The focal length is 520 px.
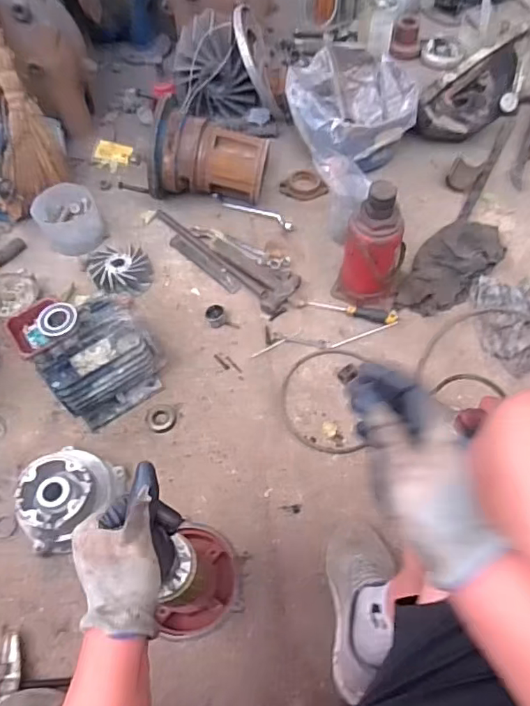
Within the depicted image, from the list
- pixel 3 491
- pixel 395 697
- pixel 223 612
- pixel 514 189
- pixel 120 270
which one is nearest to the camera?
pixel 395 697

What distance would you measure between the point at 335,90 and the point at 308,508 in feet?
4.067

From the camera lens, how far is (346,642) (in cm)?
77.0

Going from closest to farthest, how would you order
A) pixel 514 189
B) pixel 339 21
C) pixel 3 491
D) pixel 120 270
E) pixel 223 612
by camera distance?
pixel 223 612
pixel 3 491
pixel 120 270
pixel 514 189
pixel 339 21

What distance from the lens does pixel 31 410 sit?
116.6 cm

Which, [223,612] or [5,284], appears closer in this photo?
[223,612]

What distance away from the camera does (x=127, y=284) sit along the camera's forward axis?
130.6 centimetres

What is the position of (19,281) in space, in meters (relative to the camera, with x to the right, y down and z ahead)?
(-0.605, -0.170, 1.347)

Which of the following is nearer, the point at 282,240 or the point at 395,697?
the point at 395,697

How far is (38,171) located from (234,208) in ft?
1.657

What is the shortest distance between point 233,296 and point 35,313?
0.466 m

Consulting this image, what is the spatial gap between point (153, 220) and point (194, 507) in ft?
2.647

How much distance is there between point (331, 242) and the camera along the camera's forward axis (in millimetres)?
1365

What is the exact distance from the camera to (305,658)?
858 millimetres

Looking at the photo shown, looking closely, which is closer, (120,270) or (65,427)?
(65,427)

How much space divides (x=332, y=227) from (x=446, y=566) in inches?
43.86

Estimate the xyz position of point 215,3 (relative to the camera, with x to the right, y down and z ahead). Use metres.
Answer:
(-0.138, -0.997, 1.630)

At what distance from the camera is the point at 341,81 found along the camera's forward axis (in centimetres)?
161.1

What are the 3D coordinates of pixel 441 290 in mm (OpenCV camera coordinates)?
(433, -147, 1284)

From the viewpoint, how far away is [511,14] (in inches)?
79.48

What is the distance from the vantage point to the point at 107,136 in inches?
65.34

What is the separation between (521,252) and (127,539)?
1.297m

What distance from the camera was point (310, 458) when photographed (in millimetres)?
1054
